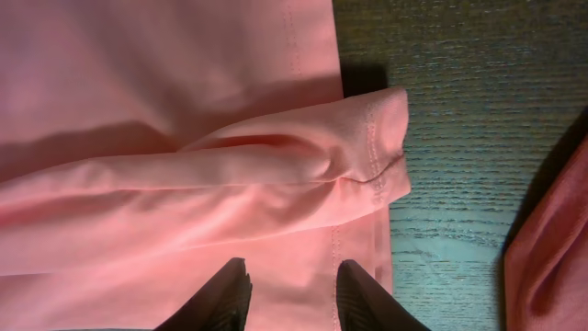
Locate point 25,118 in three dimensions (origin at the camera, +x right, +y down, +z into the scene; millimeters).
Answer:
(-123, -21, 136)

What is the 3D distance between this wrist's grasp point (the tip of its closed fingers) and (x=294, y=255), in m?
0.05

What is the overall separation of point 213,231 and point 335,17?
10.3 cm

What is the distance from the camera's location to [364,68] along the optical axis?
4.54 inches

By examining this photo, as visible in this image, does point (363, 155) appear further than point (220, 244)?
No

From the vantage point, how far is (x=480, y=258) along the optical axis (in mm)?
141

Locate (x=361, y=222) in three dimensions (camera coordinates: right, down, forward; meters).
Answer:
(0.032, 0.027, 0.136)

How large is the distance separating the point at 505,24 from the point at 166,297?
0.636 feet

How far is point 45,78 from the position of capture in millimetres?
129

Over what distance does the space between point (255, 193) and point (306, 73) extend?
54 mm

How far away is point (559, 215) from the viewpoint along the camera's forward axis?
4.72 inches

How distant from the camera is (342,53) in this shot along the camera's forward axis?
0.11 m

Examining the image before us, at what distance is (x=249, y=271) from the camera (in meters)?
0.15

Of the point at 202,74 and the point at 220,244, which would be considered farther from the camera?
the point at 220,244

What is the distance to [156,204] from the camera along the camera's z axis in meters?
0.13

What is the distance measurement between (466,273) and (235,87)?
13.9cm

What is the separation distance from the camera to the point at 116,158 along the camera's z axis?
13.1 centimetres

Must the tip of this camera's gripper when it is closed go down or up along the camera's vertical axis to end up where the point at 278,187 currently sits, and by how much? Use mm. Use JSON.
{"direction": "up", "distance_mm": 25}

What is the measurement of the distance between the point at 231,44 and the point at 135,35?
0.130ft

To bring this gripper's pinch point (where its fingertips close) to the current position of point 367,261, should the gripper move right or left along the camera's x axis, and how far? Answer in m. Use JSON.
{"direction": "right", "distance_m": 0.037}

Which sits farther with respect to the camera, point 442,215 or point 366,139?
point 442,215

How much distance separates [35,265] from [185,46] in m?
0.13

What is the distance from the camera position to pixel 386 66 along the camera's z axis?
114 mm

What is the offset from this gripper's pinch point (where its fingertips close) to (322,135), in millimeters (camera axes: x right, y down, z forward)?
(12, -46, 20)

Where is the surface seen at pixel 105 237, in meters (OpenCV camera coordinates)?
(-0.088, 0.034, 0.139)
